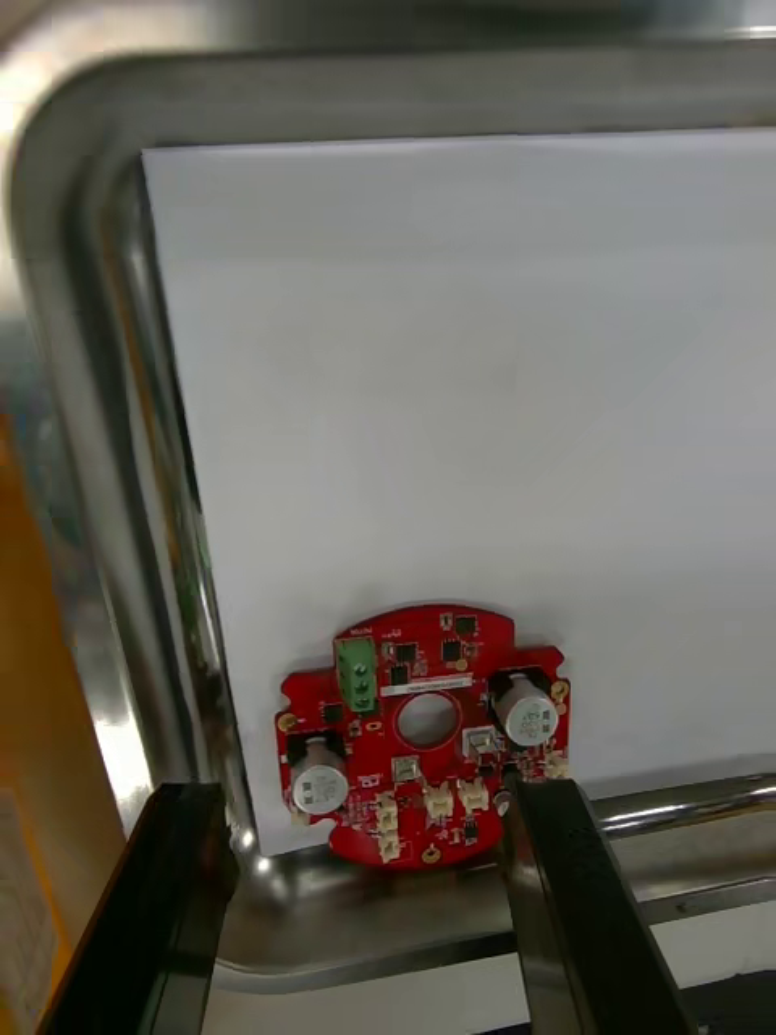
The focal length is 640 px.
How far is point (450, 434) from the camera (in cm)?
16.8
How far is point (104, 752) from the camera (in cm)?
16.0
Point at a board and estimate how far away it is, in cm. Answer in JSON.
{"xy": [425, 736], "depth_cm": 19.6}
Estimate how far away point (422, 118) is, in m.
0.14
